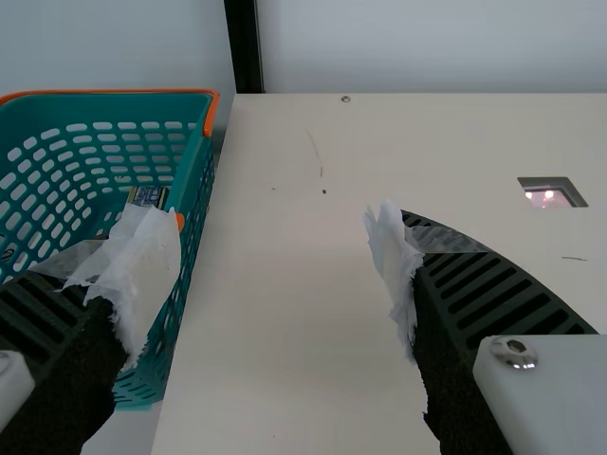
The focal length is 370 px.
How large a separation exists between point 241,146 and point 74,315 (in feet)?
1.355

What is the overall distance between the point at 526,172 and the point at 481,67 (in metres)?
0.218

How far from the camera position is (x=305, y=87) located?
1.956 feet

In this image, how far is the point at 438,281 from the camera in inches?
3.54

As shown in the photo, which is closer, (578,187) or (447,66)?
(578,187)

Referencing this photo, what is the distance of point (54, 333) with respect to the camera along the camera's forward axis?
79 millimetres

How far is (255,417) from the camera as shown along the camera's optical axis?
27.5 centimetres

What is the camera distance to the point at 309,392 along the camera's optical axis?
286 mm

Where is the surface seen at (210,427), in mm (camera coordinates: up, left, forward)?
(-152, 69, 271)

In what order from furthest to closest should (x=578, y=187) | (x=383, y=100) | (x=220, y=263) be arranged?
(x=383, y=100) → (x=578, y=187) → (x=220, y=263)

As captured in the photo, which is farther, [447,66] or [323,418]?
[447,66]

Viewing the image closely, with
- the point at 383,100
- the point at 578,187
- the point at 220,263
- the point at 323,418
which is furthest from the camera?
the point at 383,100

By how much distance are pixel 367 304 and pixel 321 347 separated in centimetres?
5.8

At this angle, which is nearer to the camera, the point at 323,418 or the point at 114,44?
the point at 323,418

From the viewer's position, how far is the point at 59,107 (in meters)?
0.493

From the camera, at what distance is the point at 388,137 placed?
48.8cm

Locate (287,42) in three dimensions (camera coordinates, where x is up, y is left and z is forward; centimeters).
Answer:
(26.8, 2.3, 54.9)

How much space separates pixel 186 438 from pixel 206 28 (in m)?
0.520

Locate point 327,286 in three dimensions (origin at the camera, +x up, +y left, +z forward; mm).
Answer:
(-61, -23, 346)

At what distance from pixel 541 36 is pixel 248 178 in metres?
0.479

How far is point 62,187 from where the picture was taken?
0.522 metres

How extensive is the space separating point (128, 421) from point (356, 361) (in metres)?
0.225

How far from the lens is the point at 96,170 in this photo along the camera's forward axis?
1.843ft
